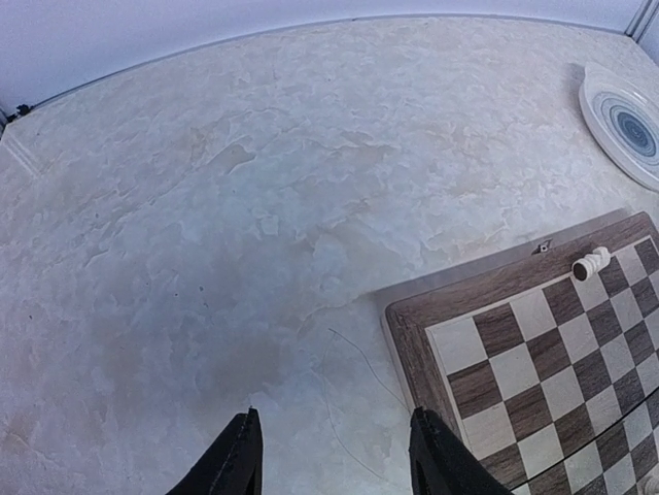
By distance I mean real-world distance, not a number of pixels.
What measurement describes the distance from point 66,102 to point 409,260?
0.449 metres

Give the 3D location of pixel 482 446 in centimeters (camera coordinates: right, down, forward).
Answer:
(9.3, 12.1, 18.7)

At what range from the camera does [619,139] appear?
1.045 ft

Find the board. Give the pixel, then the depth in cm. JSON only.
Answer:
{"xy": [515, 284], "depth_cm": 23.2}

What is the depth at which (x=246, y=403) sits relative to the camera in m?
0.222

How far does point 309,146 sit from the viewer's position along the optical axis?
1.017 ft

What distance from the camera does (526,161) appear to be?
1.015 feet

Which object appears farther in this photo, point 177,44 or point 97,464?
point 177,44

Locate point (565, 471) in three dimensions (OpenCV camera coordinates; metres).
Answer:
(0.156, 0.148, 0.174)

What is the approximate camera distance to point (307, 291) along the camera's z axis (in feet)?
0.840

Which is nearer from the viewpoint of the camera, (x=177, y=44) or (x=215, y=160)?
(x=215, y=160)

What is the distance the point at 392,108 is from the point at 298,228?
6.18 inches

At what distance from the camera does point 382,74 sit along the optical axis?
35.4 cm

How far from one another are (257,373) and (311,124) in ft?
0.720

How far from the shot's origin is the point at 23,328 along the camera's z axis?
0.236 m

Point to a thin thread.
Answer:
(368,362)

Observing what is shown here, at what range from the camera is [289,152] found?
30.8 centimetres

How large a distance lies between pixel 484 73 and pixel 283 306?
34.1 centimetres

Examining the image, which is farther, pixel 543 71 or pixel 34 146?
pixel 543 71
